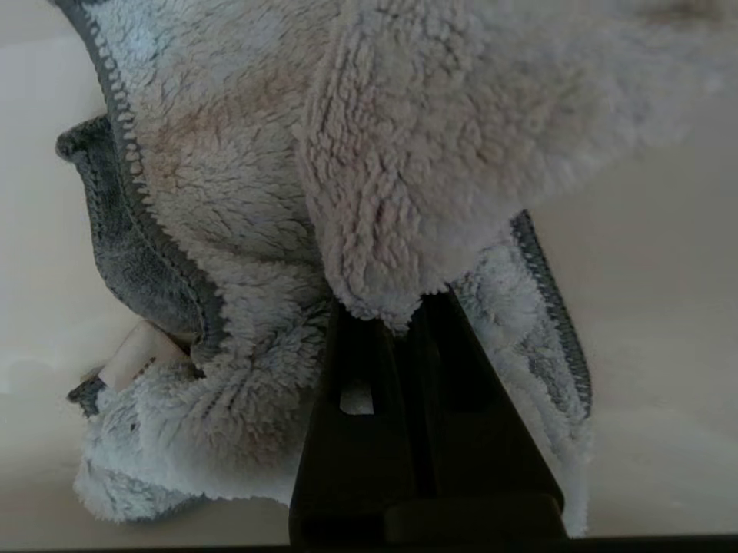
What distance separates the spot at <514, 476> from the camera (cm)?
Roughly 7.1 centimeters from the viewpoint.
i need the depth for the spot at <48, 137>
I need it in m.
The spot at <48, 137> sits about 0.114 meters away.
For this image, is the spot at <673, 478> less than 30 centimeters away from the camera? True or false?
true
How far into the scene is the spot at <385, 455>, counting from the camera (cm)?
I'd say 7.4 centimeters.
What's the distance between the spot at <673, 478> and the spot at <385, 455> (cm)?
Roughly 9.7 centimeters in a straight line.
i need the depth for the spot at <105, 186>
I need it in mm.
It's 114 millimeters away.
